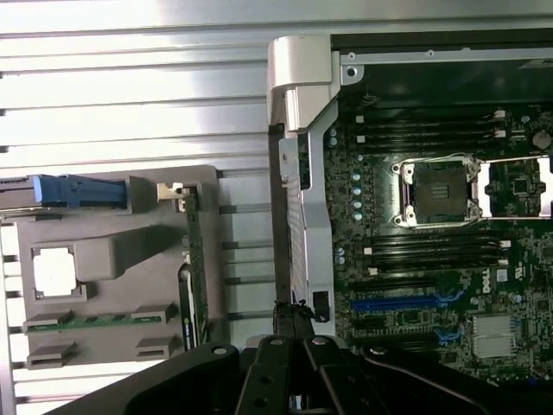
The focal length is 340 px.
Horizontally speaking, does the square processor socket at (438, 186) need to move left or right to be in the middle of the image? Answer: left
is the square processor socket down or up from the green motherboard at (450, 285) in the frame Answer: up
Does the square processor socket come in narrower than 100 millimetres? Return a boolean. Answer: true
For horizontal centring in the photo, must the green motherboard at (450, 285) travel left or right? Answer: left
